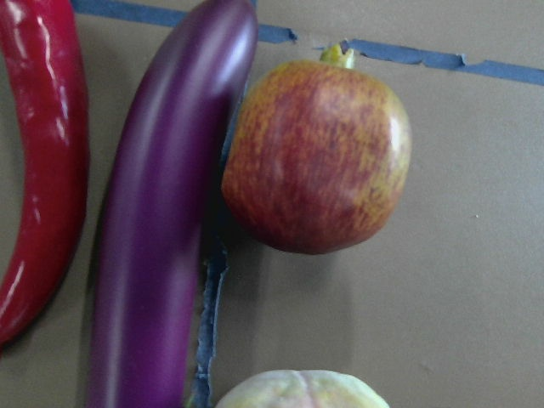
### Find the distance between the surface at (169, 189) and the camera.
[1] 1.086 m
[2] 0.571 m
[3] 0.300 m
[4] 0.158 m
4

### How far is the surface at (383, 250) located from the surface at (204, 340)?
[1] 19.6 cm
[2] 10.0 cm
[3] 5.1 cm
2

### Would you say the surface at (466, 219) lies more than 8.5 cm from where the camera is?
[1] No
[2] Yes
2

